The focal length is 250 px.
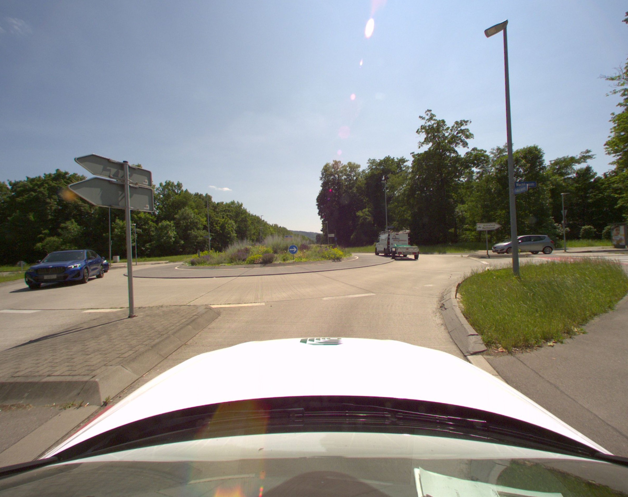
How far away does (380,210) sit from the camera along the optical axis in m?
60.6

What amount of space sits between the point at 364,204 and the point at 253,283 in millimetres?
57254

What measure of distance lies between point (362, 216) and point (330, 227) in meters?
10.4

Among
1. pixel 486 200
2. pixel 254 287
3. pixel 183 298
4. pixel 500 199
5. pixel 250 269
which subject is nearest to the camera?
pixel 183 298

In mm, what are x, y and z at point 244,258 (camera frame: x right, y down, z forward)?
(-4247, 584, 15645)

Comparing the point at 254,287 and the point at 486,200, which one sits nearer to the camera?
the point at 254,287

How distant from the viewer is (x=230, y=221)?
65.4 metres

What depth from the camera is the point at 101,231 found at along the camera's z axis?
4546 centimetres

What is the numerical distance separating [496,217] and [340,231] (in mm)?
35156

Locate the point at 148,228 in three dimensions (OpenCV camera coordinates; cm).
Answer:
(-3020, -360, 4650)

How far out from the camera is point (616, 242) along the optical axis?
23.4m

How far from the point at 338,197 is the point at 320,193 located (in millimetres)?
6179

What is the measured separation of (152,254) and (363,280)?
4902 centimetres

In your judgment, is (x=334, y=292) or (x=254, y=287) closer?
(x=334, y=292)

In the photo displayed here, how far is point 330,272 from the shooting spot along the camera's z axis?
39.0ft

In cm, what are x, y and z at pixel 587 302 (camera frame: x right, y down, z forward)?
(537, 104, 495)

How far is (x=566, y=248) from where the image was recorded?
2593cm

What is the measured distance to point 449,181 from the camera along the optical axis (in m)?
36.2

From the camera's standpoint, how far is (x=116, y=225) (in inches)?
1702

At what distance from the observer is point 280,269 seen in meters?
13.3

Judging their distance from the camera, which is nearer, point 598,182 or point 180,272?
point 180,272

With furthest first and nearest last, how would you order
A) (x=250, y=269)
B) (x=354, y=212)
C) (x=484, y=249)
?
1. (x=354, y=212)
2. (x=484, y=249)
3. (x=250, y=269)

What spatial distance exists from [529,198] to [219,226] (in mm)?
58449
